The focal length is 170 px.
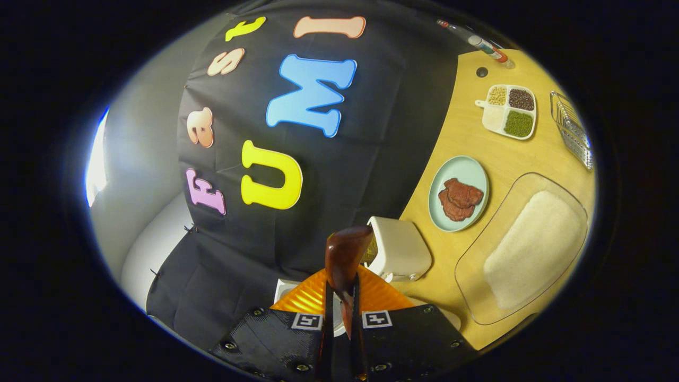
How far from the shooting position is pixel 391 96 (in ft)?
1.600

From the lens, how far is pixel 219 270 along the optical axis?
87.2 cm

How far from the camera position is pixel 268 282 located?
37.01 inches

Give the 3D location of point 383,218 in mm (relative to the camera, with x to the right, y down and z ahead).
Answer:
(132, 86, 516)

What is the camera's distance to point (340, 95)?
50.5 centimetres

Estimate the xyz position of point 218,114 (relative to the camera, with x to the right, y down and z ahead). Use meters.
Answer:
(-0.574, -0.425, 0.559)

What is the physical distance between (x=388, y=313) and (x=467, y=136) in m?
0.528

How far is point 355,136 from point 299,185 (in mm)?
321

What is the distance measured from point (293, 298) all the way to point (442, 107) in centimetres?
71.9

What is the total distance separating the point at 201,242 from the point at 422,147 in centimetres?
158.8

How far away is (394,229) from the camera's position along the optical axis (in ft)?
1.547

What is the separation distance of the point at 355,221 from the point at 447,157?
1.612ft

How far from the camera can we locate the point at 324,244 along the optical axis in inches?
33.05

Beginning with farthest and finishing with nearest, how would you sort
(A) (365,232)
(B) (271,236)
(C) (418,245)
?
(B) (271,236)
(C) (418,245)
(A) (365,232)

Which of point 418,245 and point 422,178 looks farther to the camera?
point 422,178

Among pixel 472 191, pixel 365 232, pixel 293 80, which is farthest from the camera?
pixel 293 80

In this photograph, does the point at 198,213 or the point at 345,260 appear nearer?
the point at 345,260

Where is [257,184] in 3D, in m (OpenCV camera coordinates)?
(-0.384, -0.052, 0.716)

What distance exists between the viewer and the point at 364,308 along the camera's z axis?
0.073 m

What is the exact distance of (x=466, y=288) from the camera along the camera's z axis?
0.821 feet

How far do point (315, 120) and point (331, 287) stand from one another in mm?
601

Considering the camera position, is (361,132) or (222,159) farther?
(222,159)

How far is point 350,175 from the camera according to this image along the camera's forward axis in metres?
0.661
